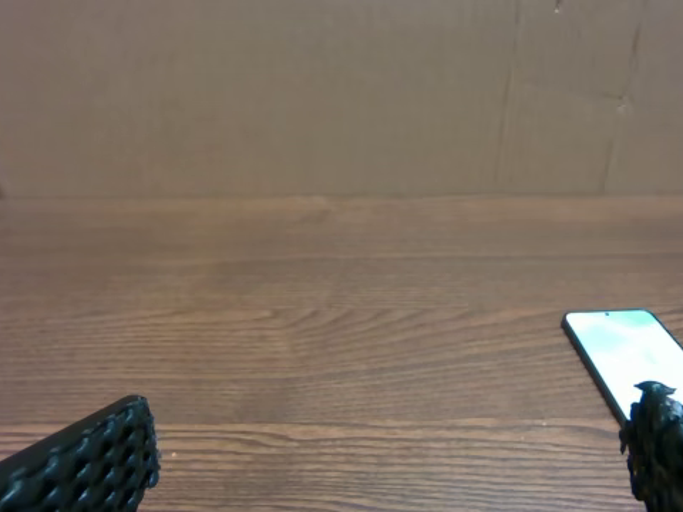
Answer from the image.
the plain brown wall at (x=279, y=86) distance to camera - 56.1 centimetres
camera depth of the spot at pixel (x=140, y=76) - 56.9 centimetres
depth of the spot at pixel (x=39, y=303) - 44.0 centimetres
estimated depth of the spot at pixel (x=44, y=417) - 32.1 centimetres
